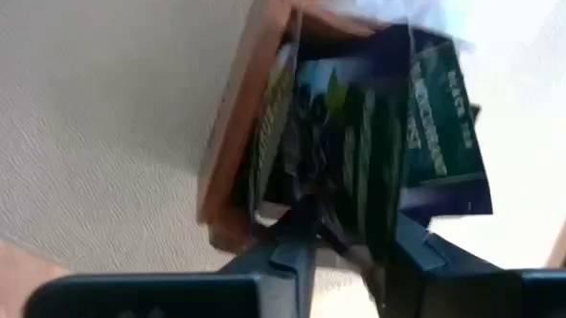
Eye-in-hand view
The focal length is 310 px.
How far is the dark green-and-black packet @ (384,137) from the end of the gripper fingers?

Approx. 4.0 centimetres.

